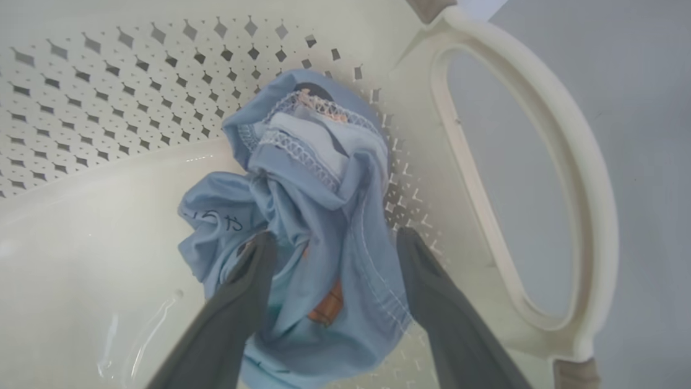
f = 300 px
Query: Distance of the point at (324, 176) from the lens, in cm? Round it.
Result: roughly 11 cm
Query: Is the point at (90, 240) further away from the camera than the point at (308, 374)? True or false?
Result: true
Query: Give me the range from the camera to the point at (501, 323). Report lengths in cm. Round it.
Result: roughly 10 cm
Query: Which is further off, the point at (669, 342) or the point at (61, 148)?
Result: the point at (669, 342)
Query: At what distance from the camera does the point at (625, 88) appear, in cm? Round it.
Result: roughly 30 cm
